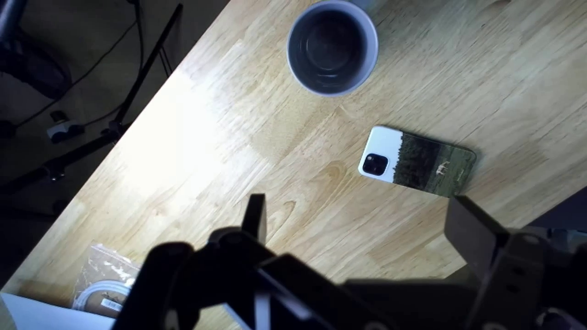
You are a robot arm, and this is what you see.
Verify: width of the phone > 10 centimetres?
no
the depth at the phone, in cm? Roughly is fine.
47
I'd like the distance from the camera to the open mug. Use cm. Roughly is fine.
42
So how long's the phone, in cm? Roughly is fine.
15
